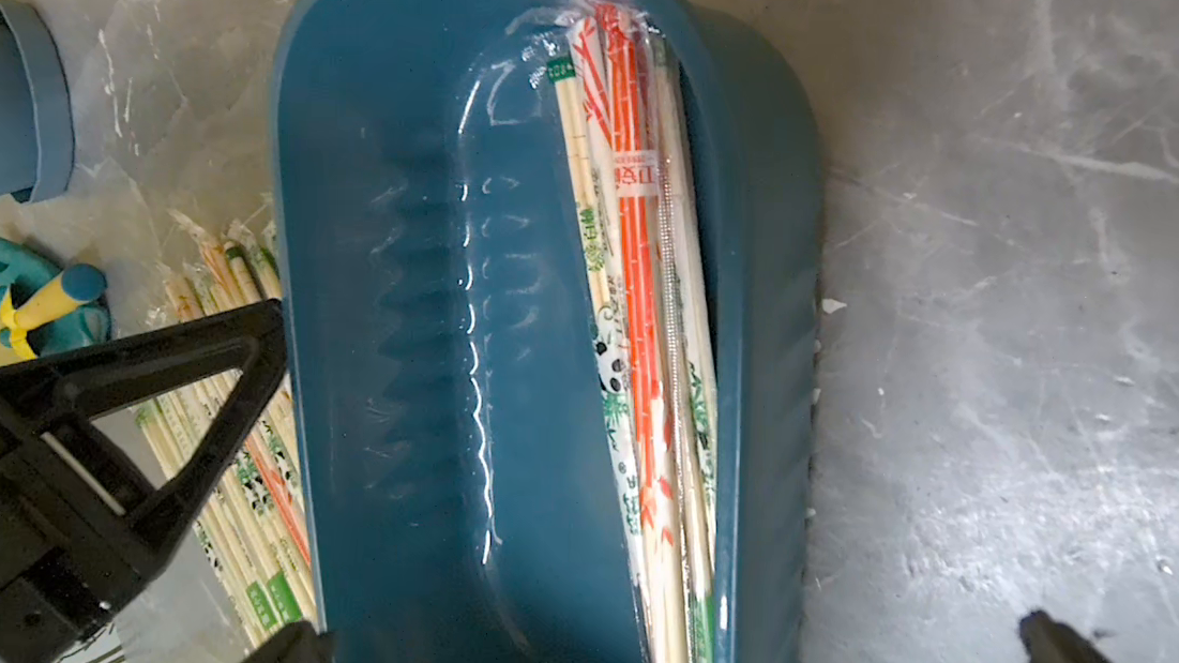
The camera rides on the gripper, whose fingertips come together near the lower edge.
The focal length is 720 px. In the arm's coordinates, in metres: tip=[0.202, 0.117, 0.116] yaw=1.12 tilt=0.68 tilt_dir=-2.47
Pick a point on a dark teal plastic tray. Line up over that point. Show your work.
Dark teal plastic tray: at (455, 452)
Spot straight below the gripper: (913, 389)
Offset right in the picture ≈ -0.159 m
Offset up in the picture ≈ -0.054 m
Picture right, in the arm's axes = (cos(yaw), sin(yaw)) = (cos(1.12), sin(1.12)) = (0.436, 0.900)
Picture up, in the arm's axes = (-sin(yaw), cos(yaw)) = (-0.900, 0.436)
Move = offset right × picture right + offset up × picture up = -0.159 × (0.436, 0.900) + (-0.054) × (-0.900, 0.436) = (-0.021, -0.167) m
Goal = tip + move = (0.202, 0.117) + (-0.021, -0.167) = (0.181, -0.050) m
Length of the move = √((-0.021)² + (-0.167)²) = 0.168 m
Already lined up (within 0.02 m)? 0.168 ≥ 0.02, so no
